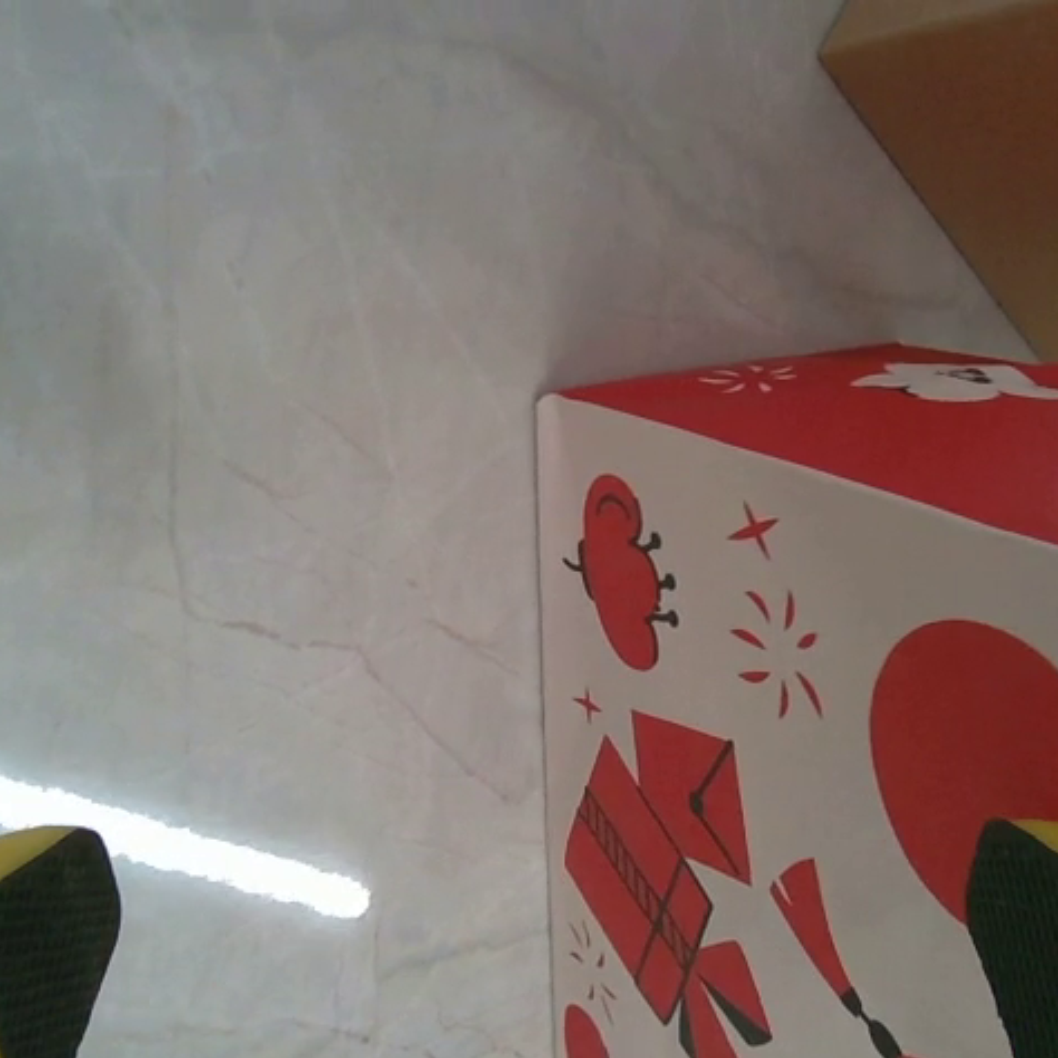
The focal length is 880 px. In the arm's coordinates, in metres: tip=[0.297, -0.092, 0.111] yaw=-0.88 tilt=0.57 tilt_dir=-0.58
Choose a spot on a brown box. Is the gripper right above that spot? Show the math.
Brown box: pixel (976, 90)
Where the gripper would land: (285, 602)
Offset right in the picture: about 0.139 m
Offset up in the picture: about 0.096 m
Picture right, in the arm's axes = (cos(yaw), sin(yaw)) = (cos(-0.88), sin(-0.88)) = (0.637, -0.771)
Picture up, in the arm's axes = (-sin(yaw), cos(yaw)) = (0.771, 0.637)
Move = offset right * picture right + offset up * picture up = 0.139 * (0.637, -0.771) + 0.096 * (0.771, 0.637) = (0.163, -0.046) m
Target = tip + move = (0.297, -0.092) + (0.163, -0.046) = (0.460, -0.138) m
Length of the move = sqrt(0.163^2 + (-0.046)^2) = 0.169 m
Lined up (within 0.02 m)? 0.169 >= 0.02, so no
